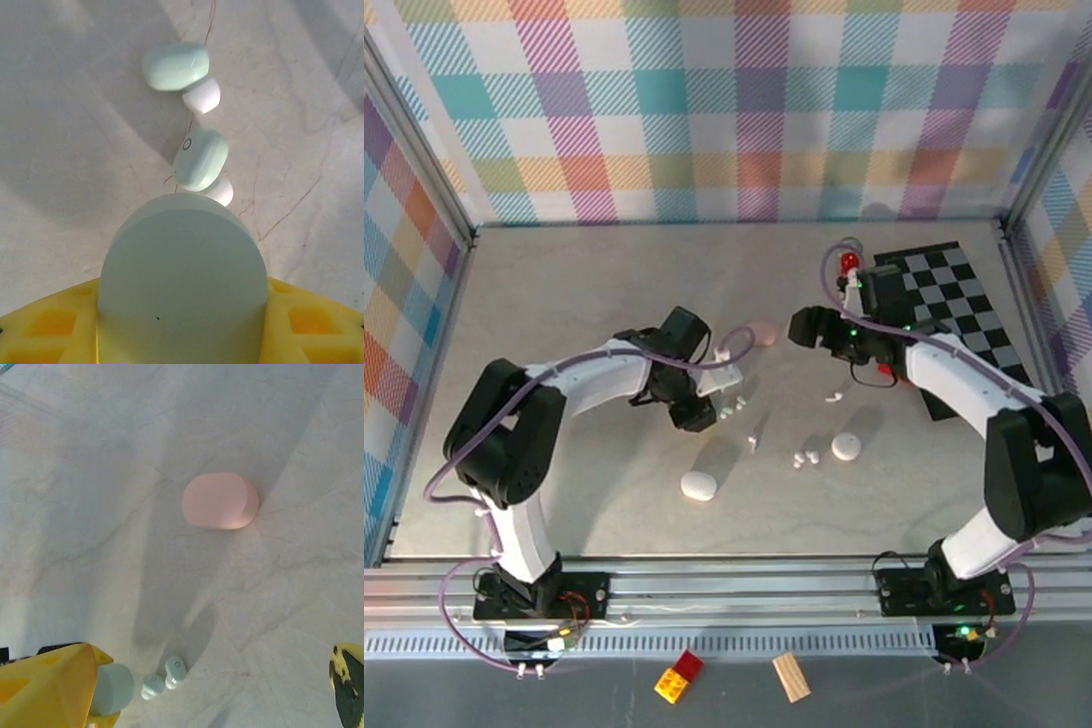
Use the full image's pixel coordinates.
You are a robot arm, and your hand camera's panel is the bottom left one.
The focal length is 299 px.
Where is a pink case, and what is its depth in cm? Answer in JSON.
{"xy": [220, 500], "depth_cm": 21.5}
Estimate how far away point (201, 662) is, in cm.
24.1
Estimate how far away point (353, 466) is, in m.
0.187
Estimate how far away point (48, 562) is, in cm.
40.4
